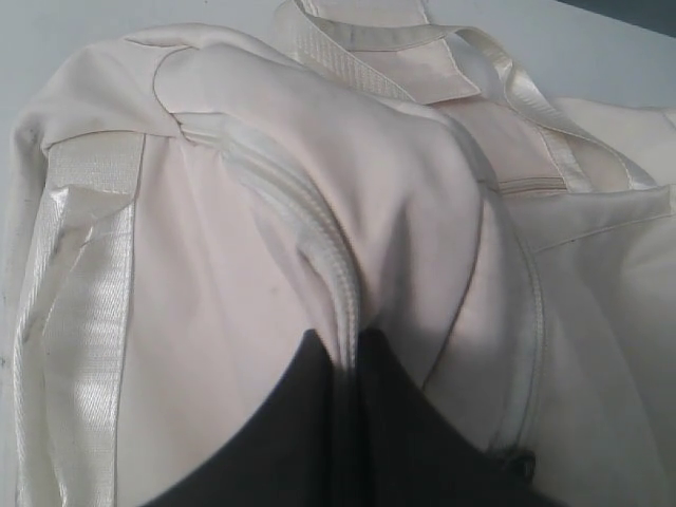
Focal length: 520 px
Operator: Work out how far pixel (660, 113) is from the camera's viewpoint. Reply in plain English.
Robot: The depth of pixel (660, 113) is 382 millimeters.
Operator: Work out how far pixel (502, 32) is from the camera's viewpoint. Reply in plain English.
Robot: The depth of pixel (502, 32) is 479 millimeters.
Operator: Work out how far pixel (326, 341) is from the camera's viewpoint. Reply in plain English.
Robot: The depth of pixel (326, 341) is 106 millimeters.
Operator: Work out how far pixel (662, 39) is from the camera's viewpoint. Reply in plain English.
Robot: The depth of pixel (662, 39) is 608 millimeters.
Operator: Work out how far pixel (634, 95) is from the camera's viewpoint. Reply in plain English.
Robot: The depth of pixel (634, 95) is 535 millimeters.
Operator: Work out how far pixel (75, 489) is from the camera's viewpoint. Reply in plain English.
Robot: The depth of pixel (75, 489) is 211 millimeters.
